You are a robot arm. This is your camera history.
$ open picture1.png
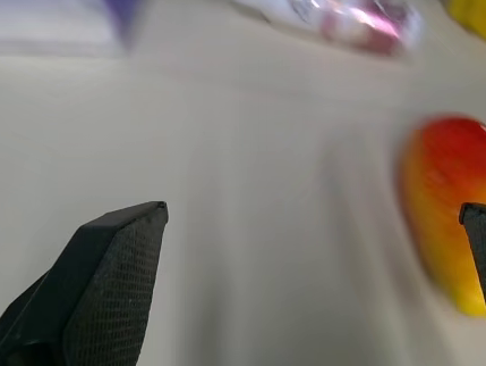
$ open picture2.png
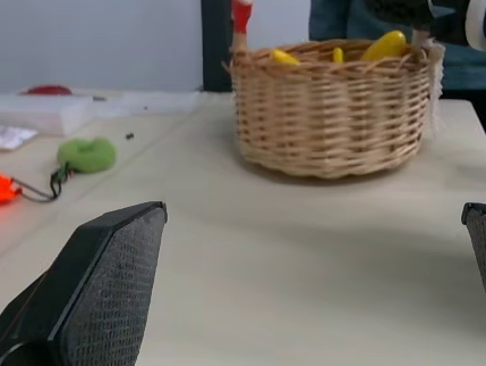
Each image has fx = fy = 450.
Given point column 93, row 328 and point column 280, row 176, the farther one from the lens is point column 280, row 176.
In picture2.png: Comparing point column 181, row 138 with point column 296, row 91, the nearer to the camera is point column 296, row 91.
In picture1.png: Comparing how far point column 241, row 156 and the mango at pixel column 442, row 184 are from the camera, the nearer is the mango at pixel column 442, row 184.
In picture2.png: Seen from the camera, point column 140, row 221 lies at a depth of 9 centimeters.
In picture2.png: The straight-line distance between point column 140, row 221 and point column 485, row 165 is 44 centimeters.
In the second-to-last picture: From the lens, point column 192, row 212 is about 21 centimeters away.
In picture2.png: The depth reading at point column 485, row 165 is 43 centimeters.
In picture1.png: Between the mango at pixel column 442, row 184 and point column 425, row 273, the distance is 4 centimeters.
